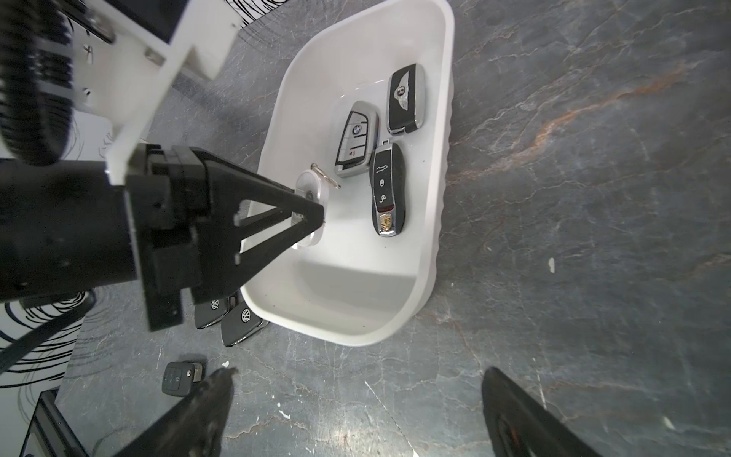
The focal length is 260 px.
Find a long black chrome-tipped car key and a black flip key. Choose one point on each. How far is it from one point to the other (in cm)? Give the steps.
Long black chrome-tipped car key: pixel (387, 165), depth: about 21.9 cm
Black flip key: pixel (242, 322), depth: about 26.8 cm
Gap across the image: about 20.4 cm
Depth gap = 26.8 - 21.9 = 4.9 cm
Straight-line distance = sqrt(gap across the image^2 + depth gap^2) = sqrt(20.4^2 + 4.9^2) = 21.0 cm
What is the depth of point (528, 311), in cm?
16.4
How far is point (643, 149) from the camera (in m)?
0.156
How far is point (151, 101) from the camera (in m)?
0.108
